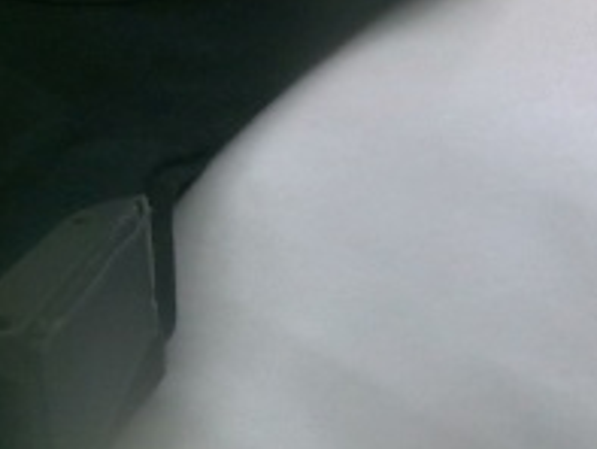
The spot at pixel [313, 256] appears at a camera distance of 15.9 centimeters.
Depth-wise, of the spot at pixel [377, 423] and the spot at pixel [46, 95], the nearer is the spot at pixel [377, 423].
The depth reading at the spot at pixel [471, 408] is 13.8 centimeters.
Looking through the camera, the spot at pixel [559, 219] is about 15.9 centimeters away.
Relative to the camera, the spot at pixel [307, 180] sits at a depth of 16.9 centimeters.
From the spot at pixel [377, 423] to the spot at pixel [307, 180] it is 6.3 centimeters.
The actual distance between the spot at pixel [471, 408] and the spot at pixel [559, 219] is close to 5.3 centimeters.
